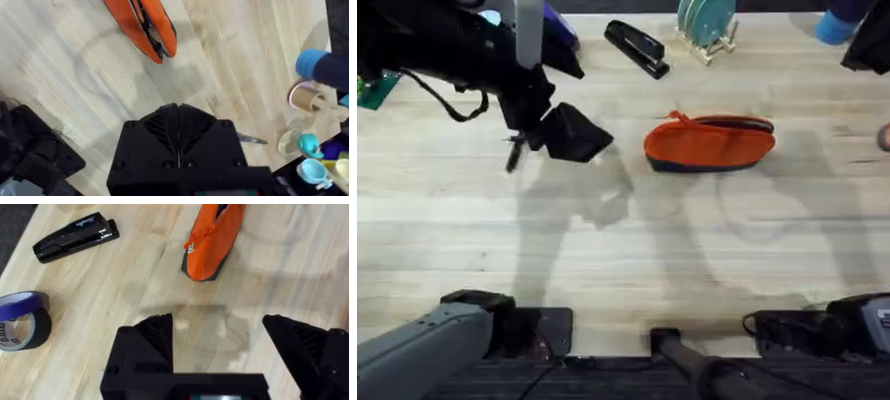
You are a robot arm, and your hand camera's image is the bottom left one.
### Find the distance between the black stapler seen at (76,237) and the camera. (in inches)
~15.7 inches

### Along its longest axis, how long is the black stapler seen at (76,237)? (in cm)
~17.5 centimeters

